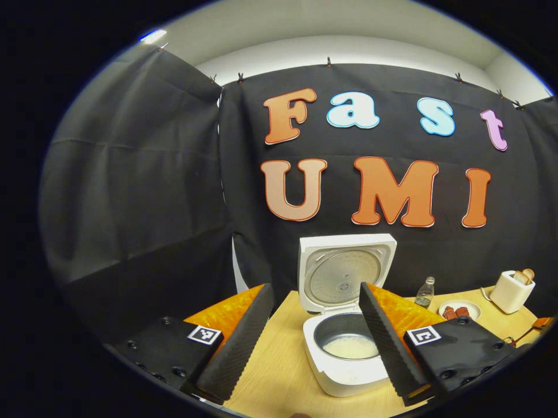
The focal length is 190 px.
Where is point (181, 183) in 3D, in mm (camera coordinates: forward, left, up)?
(702, 415, 118)

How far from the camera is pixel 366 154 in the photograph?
0.67m

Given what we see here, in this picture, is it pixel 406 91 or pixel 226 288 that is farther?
pixel 226 288

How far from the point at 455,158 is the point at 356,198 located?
1.688ft

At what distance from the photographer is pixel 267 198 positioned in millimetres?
930

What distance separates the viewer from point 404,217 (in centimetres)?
62.8

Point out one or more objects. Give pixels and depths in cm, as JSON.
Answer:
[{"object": "rice cooker", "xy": [346, 325], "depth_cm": 42.5}]

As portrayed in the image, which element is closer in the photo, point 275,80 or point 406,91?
point 406,91

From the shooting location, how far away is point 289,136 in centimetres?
81.7

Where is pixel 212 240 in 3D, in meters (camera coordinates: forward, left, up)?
(0.861, 0.331, -0.172)

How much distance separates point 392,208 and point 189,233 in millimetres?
848

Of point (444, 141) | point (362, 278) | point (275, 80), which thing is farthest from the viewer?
point (275, 80)

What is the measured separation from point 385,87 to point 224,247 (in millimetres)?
1220

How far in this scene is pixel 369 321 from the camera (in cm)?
9.4

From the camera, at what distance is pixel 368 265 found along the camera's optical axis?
0.40m

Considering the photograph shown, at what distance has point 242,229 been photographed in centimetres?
101.9

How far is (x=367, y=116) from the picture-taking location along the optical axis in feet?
2.11

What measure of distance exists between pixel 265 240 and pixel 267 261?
0.510 ft
